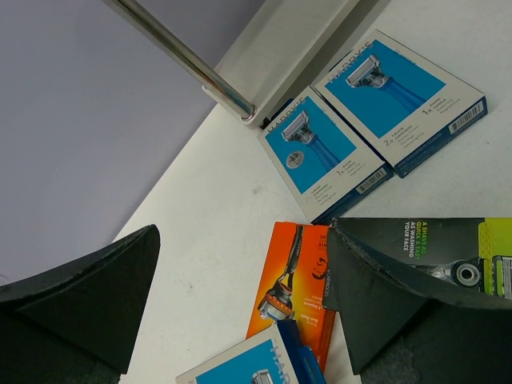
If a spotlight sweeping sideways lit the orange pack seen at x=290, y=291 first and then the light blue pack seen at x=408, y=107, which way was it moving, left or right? right
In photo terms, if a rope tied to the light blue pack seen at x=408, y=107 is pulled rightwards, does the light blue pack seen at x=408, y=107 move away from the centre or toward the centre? away from the centre
